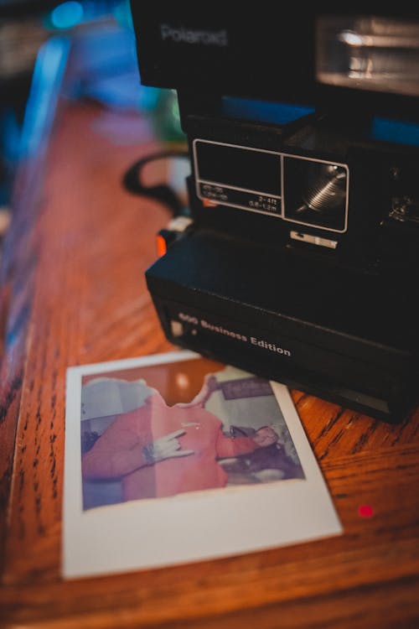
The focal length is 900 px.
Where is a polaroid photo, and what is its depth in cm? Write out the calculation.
Location: (183, 466)
Opposite edges: (64, 459), (321, 474)
Size in the image = sqrt((321 - 64)^2 + (474 - 459)^2) = 257 px
True size ≈ 8.8 cm
Distance = focal length * true size / size in the image = 900 * 8.8 / 257 = 30.8 cm
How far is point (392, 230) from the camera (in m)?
0.305
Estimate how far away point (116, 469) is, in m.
0.309
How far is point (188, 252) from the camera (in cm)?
33.8
